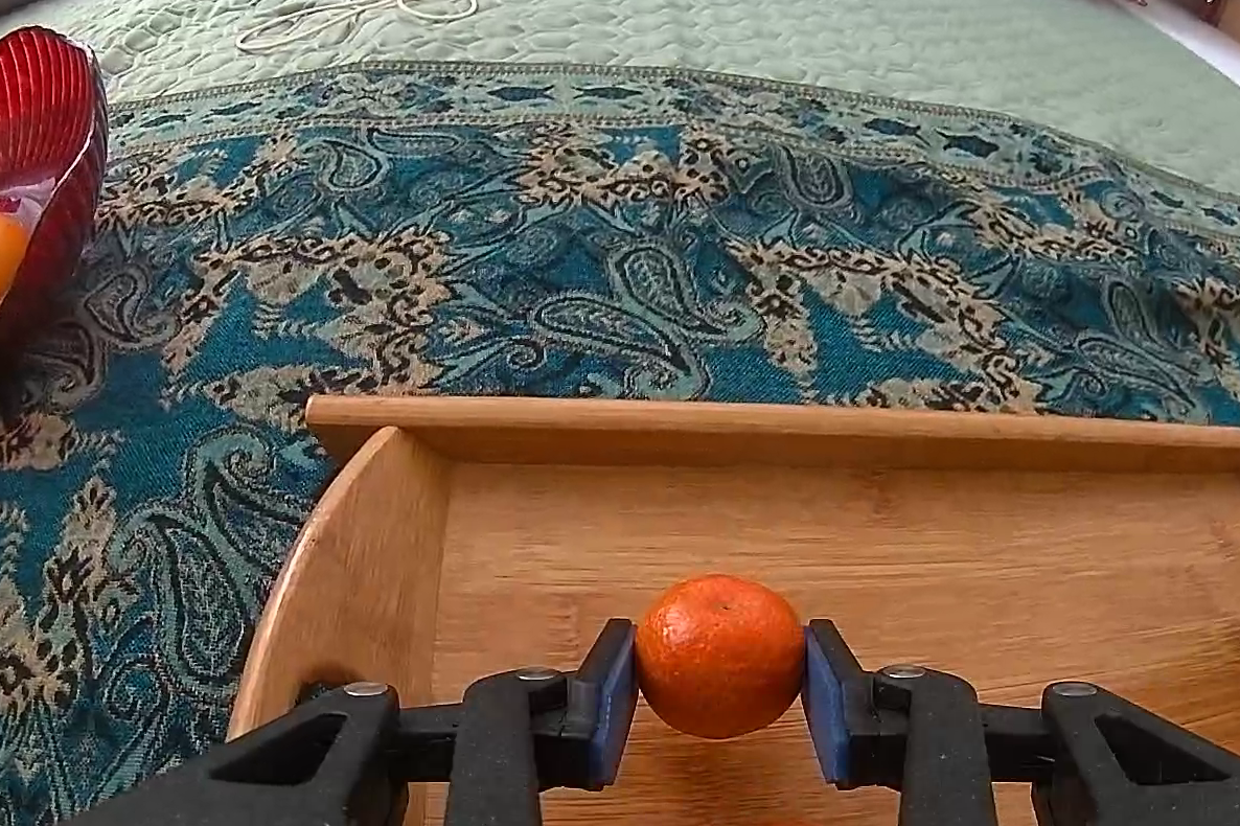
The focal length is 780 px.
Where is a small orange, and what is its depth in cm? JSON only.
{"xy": [719, 655], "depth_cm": 13.5}
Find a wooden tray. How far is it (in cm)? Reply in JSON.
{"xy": [803, 430], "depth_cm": 22.7}
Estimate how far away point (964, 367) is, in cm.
30.0
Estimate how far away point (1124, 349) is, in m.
0.33
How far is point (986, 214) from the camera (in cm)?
37.8
